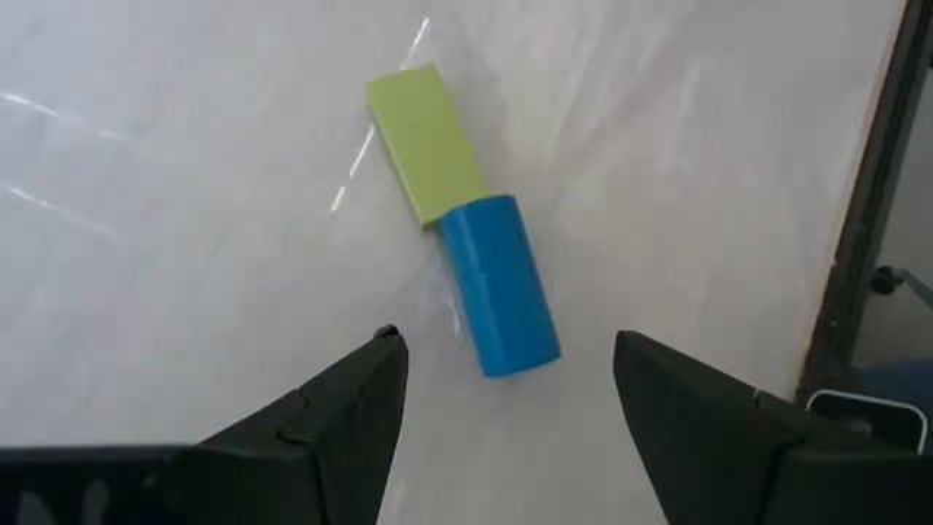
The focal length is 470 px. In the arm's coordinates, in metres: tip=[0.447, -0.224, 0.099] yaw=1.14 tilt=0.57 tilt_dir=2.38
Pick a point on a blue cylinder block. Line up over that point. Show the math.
Blue cylinder block: at (499, 285)
Spot straight below the gripper: (454, 352)
Gap right in the picture ≈ 0.012 m
Gap up in the picture ≈ 0.023 m
Picture right, in the arm's axes = (cos(yaw), sin(yaw)) = (cos(1.14), sin(1.14)) = (0.418, 0.909)
Picture up, in the arm's axes = (-sin(yaw), cos(yaw)) = (-0.909, 0.418)
Move = gap right · picture right + gap up · picture up = 0.012 · (0.418, 0.909) + 0.023 · (-0.909, 0.418) = (-0.016, 0.021) m
Goal = tip + move = (0.447, -0.224) + (-0.016, 0.021) = (0.431, -0.203) m
Length of the move = √((-0.016)² + 0.021²) = 0.026 m
Already lined up (within 0.02 m)? 0.026 ≥ 0.02, so no
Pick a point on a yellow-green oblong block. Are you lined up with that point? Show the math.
Yellow-green oblong block: at (423, 143)
Spot straight below the gripper: (454, 352)
Gap right in the picture ≈ -0.015 m
Gap up in the picture ≈ 0.080 m
Picture right, in the arm's axes = (cos(yaw), sin(yaw)) = (cos(1.14), sin(1.14)) = (0.418, 0.909)
Picture up, in the arm's axes = (-sin(yaw), cos(yaw)) = (-0.909, 0.418)
Move = gap right · picture right + gap up · picture up = -0.015 · (0.418, 0.909) + 0.080 · (-0.909, 0.418) = (-0.079, 0.020) m
Goal = tip + move = (0.447, -0.224) + (-0.079, 0.020) = (0.368, -0.204) m
Length of the move = √((-0.079)² + 0.020²) = 0.081 m
Lined up (within 0.02 m)? 0.081 ≥ 0.02, so no
